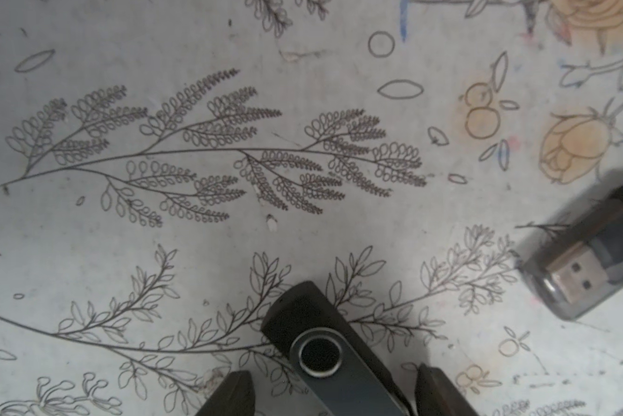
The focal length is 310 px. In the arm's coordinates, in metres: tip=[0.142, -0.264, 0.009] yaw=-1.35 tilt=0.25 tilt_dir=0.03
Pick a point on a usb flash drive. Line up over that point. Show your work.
Usb flash drive: pixel (342, 377)
Spot straight below the gripper: (326, 379)
Gap right in the picture ~ 0.004 m
Gap up in the picture ~ 0.007 m
Picture right, in the arm's axes = (cos(yaw), sin(yaw)) = (cos(-1.35), sin(-1.35)) = (0.219, -0.976)
Picture up, in the arm's axes = (-sin(yaw), cos(yaw)) = (0.976, 0.219)
Move = gap right * picture right + gap up * picture up = 0.004 * (0.219, -0.976) + 0.007 * (0.976, 0.219) = (0.008, -0.002) m
Target = tip + move = (0.142, -0.264) + (0.008, -0.002) = (0.150, -0.266) m
Length of the move = sqrt(0.008**2 + (-0.002)**2) = 0.008 m
Lined up before the move (within 0.02 m)? 0.008 < 0.02, so yes
